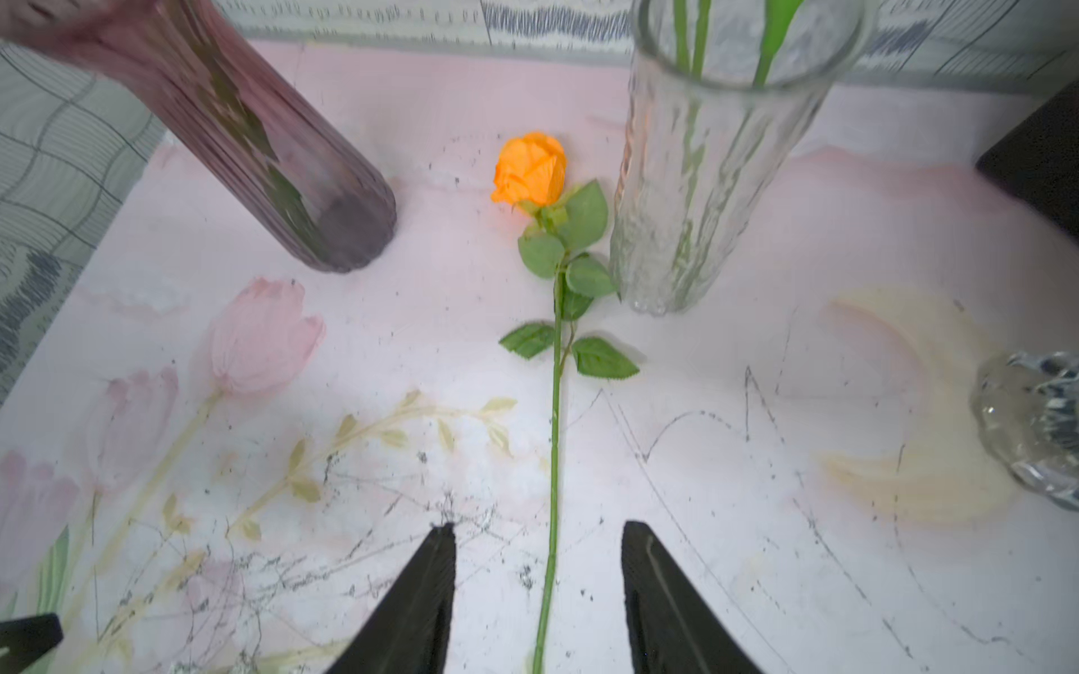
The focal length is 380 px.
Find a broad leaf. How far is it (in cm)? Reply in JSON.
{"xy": [601, 361], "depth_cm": 27.8}
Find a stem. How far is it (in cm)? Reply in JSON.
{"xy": [560, 279], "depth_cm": 31.1}
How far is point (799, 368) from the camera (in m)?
0.276
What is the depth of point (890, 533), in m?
0.240
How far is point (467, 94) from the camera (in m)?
0.401
